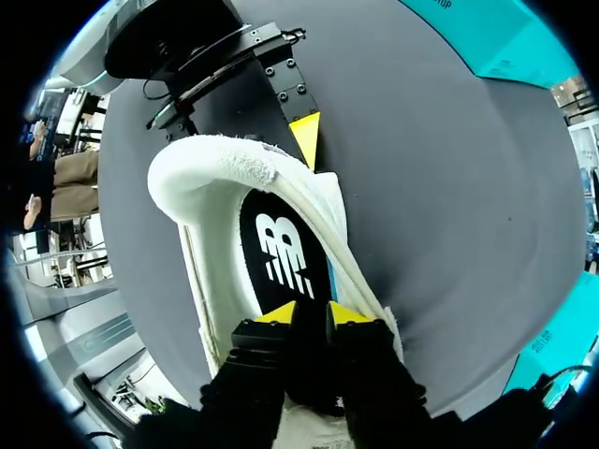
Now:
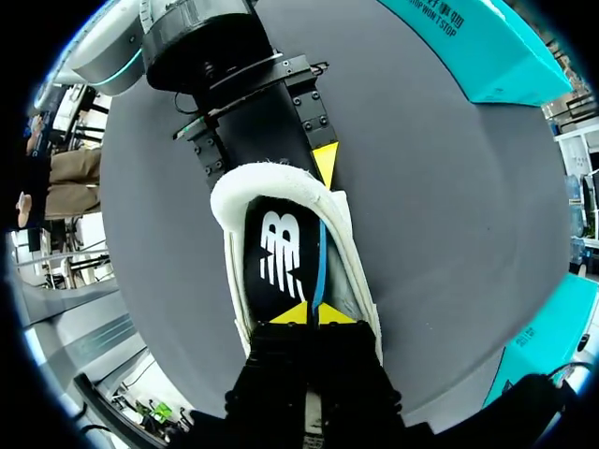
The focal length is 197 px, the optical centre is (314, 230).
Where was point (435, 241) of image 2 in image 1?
[449, 230]
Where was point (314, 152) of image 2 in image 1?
[292, 125]
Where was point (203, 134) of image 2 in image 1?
[174, 120]
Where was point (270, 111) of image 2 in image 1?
[252, 93]
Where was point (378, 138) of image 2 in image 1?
[374, 111]
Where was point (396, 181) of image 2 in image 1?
[398, 158]
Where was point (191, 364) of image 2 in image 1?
[187, 367]
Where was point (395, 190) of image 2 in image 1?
[398, 169]
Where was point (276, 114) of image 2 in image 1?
[258, 95]
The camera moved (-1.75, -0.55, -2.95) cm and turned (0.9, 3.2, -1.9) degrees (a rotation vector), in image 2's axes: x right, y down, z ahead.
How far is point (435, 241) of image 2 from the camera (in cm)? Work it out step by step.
In image 1: (449, 230)
Lens distortion: too large to triangulate
Estimated depth ~ 17.5 cm
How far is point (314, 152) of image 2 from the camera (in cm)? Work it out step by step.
In image 1: (292, 125)
Lens distortion: too large to triangulate
Estimated depth ~ 13.4 cm
